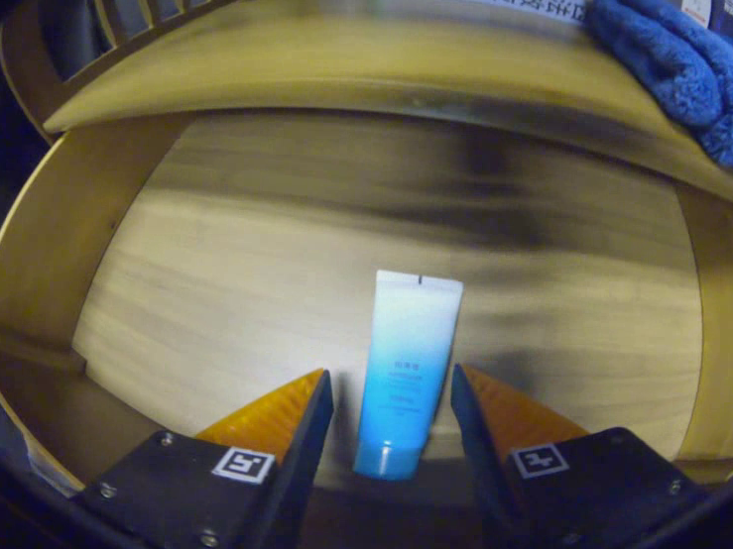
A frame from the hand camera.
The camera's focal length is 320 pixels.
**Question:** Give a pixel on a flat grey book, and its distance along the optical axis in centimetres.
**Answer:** I can't tell, because I don't see any flat grey book.

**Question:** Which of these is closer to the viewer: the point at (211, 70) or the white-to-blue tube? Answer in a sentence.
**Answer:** Of the point at (211, 70) and the white-to-blue tube, the shallower in depth is the point at (211, 70).

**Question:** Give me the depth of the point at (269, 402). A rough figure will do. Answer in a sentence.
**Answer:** The point at (269, 402) is at a depth of 12 centimeters.

